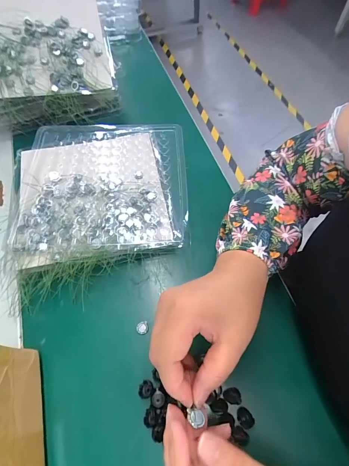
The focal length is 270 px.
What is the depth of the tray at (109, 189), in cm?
37.6
